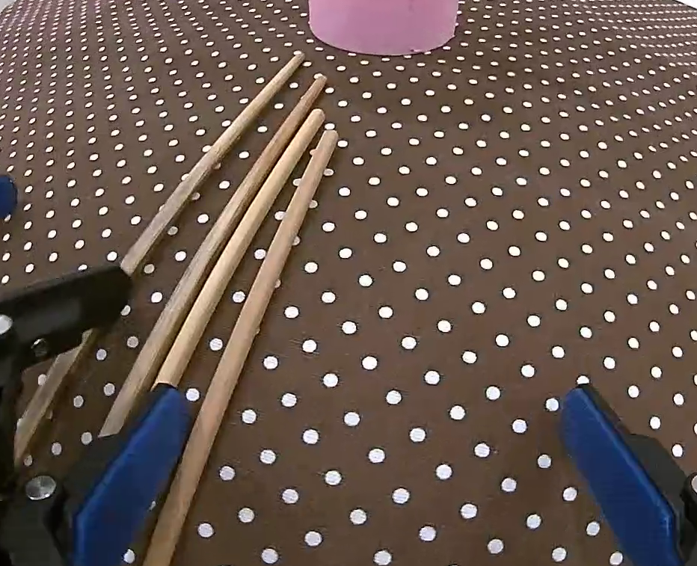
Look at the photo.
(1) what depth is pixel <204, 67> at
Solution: 20.4 cm.
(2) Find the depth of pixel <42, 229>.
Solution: 15.2 cm.
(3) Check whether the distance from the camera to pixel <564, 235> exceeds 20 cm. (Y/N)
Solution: N.
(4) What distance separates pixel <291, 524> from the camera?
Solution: 10.1 cm.
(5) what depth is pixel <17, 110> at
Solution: 20.1 cm.
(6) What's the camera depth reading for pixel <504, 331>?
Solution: 12.7 cm.
